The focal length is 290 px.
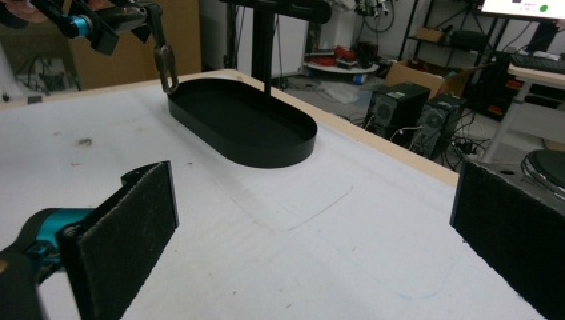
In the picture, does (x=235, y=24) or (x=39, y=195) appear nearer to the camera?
(x=39, y=195)

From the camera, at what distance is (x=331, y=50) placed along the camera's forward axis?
3122 mm

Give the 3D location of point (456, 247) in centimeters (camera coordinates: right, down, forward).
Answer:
(17.7, 8.9, 29.2)

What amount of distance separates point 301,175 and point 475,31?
3126mm

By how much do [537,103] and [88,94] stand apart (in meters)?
1.97

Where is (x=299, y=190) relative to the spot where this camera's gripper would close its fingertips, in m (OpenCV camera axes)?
(0.012, 0.030, 0.239)

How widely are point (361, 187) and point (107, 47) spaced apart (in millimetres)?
305

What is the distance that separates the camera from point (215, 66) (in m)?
2.42

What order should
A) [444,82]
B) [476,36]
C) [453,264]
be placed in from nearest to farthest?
1. [453,264]
2. [444,82]
3. [476,36]

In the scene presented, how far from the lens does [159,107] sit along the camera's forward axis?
51.9 cm

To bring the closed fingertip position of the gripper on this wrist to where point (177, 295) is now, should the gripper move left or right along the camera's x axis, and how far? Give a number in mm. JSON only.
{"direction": "left", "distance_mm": 91}

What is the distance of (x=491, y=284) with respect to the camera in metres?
0.26

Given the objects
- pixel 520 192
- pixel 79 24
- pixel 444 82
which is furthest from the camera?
pixel 444 82

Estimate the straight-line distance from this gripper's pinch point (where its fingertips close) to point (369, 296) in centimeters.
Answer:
17.7

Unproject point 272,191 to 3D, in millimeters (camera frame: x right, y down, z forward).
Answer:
(-12, 38, 344)

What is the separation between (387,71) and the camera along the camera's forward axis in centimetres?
310.5

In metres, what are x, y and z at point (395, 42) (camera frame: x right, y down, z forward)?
(1.246, -1.299, 3.187)

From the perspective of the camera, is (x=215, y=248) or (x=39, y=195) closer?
(x=215, y=248)

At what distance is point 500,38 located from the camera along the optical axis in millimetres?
2440

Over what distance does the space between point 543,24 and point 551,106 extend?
48.8cm

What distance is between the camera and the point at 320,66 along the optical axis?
9.672 feet

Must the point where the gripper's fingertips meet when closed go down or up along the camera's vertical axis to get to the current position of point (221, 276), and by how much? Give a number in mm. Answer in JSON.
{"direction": "down", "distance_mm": 92}

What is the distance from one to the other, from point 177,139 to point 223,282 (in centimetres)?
25.3

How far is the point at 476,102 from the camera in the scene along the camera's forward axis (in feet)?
8.02

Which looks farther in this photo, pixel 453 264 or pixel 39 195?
pixel 39 195

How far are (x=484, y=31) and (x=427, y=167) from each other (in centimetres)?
292.8

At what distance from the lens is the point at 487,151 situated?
5.131ft
